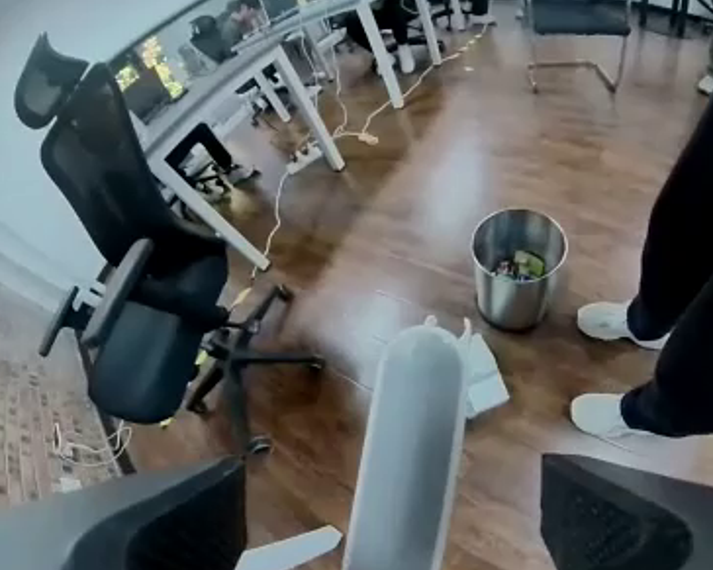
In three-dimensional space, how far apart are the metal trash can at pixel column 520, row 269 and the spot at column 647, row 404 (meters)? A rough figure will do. It's about 0.55 m.
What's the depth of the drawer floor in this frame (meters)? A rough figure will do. This photo doesn't show any drawer floor.
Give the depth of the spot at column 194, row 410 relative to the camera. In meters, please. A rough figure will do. 1.13 m or so.
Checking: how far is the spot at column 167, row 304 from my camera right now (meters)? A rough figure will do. It's 0.59 m away.
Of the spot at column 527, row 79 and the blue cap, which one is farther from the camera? The camera can't see the blue cap from here.
